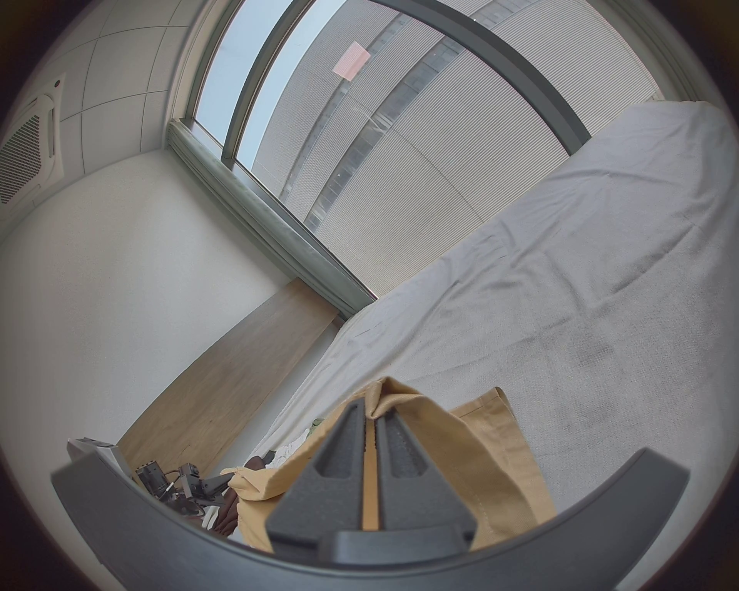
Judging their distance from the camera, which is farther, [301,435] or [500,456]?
[301,435]

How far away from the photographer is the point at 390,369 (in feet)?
1.445

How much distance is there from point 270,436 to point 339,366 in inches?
17.12

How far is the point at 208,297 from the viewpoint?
987 mm

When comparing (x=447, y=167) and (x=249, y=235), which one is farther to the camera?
(x=249, y=235)

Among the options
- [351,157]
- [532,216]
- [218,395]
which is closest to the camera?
[532,216]

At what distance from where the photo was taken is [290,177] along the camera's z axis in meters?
1.158

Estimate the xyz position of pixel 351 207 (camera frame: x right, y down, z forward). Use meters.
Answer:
(-0.097, -0.511, 1.102)

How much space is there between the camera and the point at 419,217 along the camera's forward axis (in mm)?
960

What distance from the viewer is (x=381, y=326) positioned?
75.2 centimetres

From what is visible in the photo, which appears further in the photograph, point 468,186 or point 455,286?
point 468,186

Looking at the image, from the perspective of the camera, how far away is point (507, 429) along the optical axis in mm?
152

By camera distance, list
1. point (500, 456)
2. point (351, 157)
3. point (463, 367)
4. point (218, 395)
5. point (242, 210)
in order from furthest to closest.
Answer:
point (242, 210)
point (351, 157)
point (218, 395)
point (463, 367)
point (500, 456)

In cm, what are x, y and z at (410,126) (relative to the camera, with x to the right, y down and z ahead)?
(19.3, -78.8, 74.5)

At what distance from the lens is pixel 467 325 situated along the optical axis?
34.7 cm

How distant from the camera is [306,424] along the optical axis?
52.8cm

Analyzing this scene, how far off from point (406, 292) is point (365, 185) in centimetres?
62.7

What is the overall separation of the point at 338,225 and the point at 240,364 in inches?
38.20

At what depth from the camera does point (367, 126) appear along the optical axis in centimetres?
81.5

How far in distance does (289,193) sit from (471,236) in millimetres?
1178

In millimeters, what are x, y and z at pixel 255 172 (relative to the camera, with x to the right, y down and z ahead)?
(-856, -931, 1240)

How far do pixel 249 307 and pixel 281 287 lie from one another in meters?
0.269

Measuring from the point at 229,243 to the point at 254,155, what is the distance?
2.239 ft
